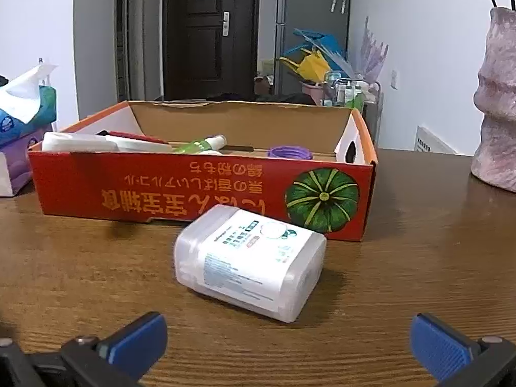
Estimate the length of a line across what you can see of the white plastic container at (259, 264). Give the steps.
Physical size ~ 6.3 cm
Edges: (233, 304), (262, 216)
Size in the image = sqrt((262 - 233)**2 + (304 - 216)**2) = 93 px
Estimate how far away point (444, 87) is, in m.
1.204
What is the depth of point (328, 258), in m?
0.302
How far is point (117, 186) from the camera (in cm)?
31.5
